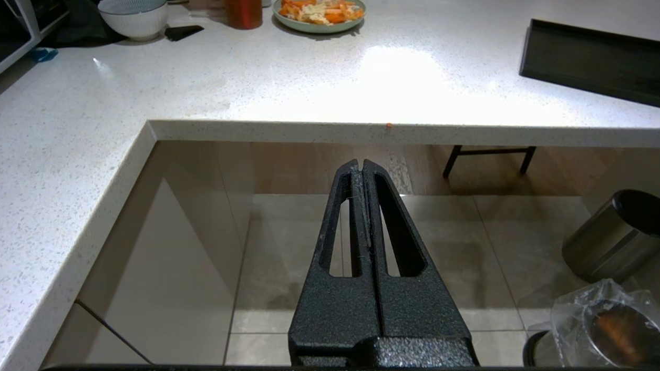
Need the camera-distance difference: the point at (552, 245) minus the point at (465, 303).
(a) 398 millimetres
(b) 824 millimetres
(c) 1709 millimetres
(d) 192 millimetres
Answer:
(d) 192 millimetres
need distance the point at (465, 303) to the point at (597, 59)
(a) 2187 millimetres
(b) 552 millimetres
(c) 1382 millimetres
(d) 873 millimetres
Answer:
(d) 873 millimetres
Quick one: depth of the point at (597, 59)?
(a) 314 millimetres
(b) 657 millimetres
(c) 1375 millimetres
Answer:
(b) 657 millimetres
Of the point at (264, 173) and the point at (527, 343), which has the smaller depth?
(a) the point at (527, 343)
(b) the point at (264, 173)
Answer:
(a) the point at (527, 343)
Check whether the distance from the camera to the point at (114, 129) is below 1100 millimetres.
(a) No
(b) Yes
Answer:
(b) Yes
